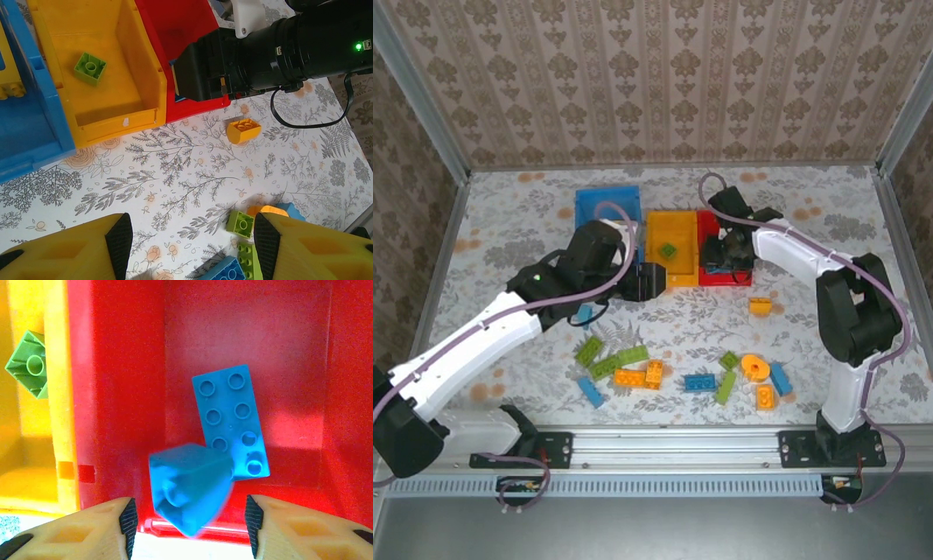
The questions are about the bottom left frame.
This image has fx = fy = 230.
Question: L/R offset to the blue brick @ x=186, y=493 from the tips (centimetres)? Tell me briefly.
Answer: About 0.2 cm left.

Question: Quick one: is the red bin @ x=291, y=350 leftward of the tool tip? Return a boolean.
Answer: False

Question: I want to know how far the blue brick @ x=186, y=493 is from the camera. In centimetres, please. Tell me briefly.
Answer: I'd say 9.4 cm.

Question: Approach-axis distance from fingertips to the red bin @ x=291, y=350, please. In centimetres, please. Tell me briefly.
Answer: The red bin @ x=291, y=350: 6.8 cm.

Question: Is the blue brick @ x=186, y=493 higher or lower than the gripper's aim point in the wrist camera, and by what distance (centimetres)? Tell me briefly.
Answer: 0.4 cm up.

